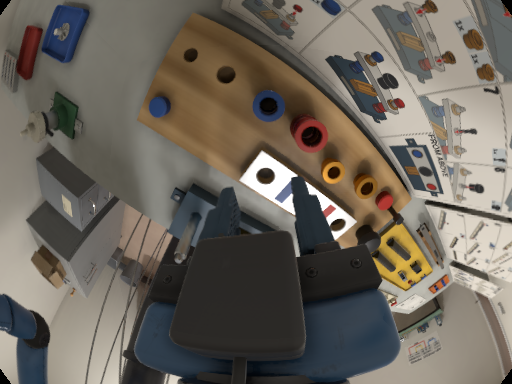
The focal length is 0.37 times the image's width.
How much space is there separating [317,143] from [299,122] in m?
0.028

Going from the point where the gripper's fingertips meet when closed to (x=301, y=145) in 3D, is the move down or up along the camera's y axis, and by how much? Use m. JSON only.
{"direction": "up", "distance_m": 0.049}

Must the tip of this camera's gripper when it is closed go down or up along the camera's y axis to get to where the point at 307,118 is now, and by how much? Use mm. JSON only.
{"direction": "up", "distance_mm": 79}

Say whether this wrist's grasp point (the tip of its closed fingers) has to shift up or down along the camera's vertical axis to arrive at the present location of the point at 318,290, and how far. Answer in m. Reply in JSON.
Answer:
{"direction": "down", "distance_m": 0.031}

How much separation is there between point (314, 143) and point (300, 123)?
0.027m

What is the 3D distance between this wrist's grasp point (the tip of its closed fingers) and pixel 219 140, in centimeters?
10.5

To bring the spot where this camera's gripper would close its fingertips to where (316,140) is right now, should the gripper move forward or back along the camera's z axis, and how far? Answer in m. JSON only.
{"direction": "forward", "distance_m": 0.031}

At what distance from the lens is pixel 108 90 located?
0.193 m

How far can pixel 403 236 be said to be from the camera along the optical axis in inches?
12.79

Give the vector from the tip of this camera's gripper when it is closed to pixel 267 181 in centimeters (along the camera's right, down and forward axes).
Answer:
(0.8, -1.6, 8.0)

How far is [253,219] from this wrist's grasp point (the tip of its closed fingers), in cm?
15.1

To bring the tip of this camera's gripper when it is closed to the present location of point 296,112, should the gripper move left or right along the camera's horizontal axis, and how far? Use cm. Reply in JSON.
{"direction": "right", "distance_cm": 4.0}

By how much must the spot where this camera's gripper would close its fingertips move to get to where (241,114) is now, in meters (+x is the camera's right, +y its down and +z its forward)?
(-0.024, -0.092, 0.045)

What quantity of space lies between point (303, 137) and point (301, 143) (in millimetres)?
40

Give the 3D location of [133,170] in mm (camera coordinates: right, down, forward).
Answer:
(-205, -36, 266)

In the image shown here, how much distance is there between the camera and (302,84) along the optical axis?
181 mm

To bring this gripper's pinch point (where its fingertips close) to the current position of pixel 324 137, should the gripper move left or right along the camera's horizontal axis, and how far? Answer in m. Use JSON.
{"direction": "right", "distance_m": 0.061}

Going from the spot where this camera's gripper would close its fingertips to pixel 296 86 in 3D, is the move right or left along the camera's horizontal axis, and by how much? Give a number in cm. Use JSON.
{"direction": "right", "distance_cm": 3.8}

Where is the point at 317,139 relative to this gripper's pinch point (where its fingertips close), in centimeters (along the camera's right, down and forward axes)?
(5.9, -6.0, 3.1)

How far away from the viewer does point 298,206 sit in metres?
0.114
